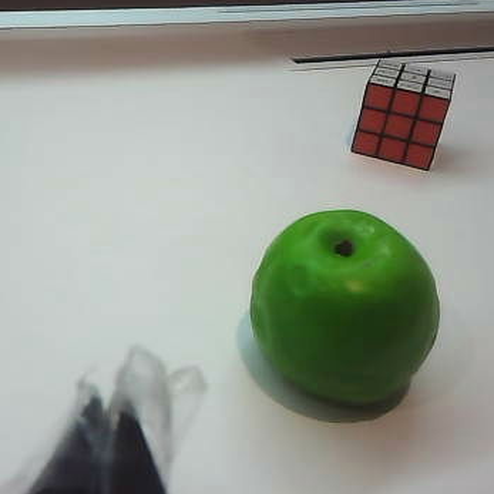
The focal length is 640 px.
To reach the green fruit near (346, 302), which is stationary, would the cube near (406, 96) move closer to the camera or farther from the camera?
closer
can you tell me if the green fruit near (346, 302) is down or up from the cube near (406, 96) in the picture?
down
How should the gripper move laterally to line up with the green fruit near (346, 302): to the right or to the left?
right
